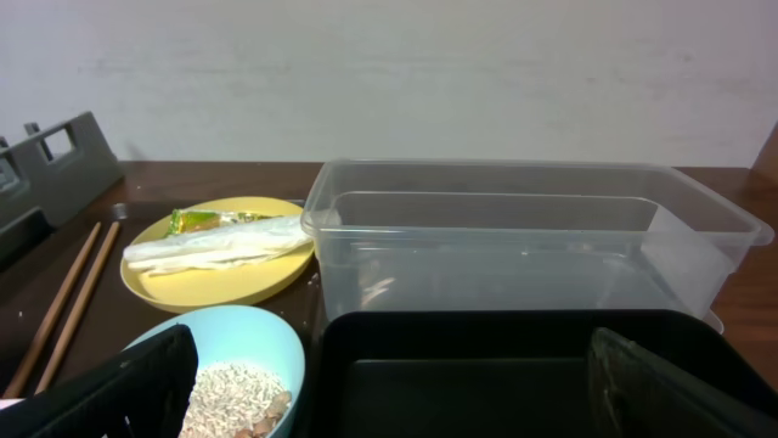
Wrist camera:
If this image were projected onto a see-through screen, is the light blue bowl seen at (238,332) on the right or left for viewers behind the screen?
right

Dragging the plate seen at (179,292) to the left in the image: away from the centre or toward the centre?
away from the centre

